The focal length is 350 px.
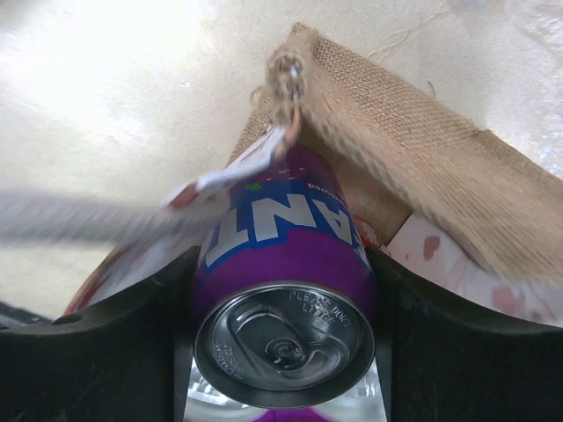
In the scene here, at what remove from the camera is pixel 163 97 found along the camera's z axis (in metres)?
0.208

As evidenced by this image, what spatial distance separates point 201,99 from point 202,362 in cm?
15.7

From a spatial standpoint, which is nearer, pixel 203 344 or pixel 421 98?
pixel 203 344

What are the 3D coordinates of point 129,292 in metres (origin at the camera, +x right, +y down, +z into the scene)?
(-0.043, 0.021, 0.093)

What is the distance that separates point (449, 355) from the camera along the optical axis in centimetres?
6.7

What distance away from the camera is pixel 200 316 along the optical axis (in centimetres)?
10.1

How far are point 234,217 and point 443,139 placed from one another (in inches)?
6.33

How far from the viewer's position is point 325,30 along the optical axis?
0.625 feet

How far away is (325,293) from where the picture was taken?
9.3cm

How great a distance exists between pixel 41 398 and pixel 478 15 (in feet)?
0.784

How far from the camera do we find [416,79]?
0.662 feet

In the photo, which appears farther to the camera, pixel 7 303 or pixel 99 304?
pixel 7 303

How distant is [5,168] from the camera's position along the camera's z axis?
0.230 m

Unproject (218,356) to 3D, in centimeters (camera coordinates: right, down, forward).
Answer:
(-2.1, 4.3, 10.5)

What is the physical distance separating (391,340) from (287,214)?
5.0 centimetres

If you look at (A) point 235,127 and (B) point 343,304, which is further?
(A) point 235,127

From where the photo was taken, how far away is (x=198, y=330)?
3.90 inches

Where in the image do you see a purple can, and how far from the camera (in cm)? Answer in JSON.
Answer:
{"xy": [286, 264], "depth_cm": 9.5}
